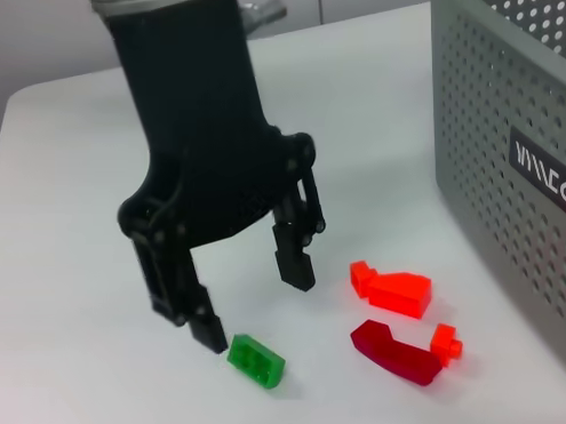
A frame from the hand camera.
the surface at (x=137, y=301) observed depth (inches): 17.1
the surface at (x=177, y=357) depth (inches): 15.5
the surface at (x=366, y=54) depth (from camera) (inches): 26.6
the surface at (x=453, y=353) z-depth (inches): 14.1
deeper object, the surface at (x=318, y=333) vs the surface at (x=326, y=157): surface at (x=326, y=157)
